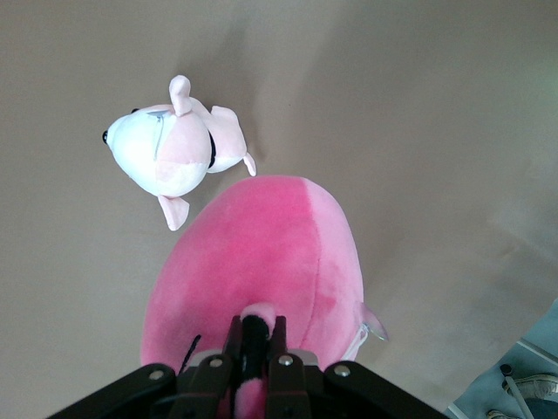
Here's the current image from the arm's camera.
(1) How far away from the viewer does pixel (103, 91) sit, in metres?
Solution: Around 0.480 metres.
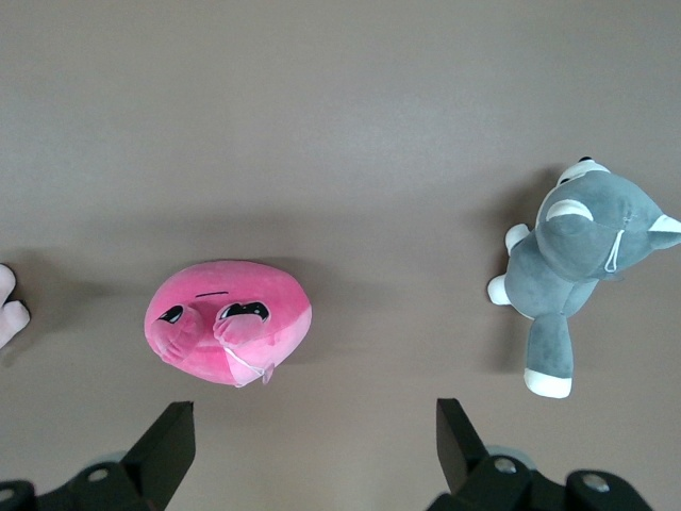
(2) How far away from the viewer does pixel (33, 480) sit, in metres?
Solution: Around 0.615 metres.
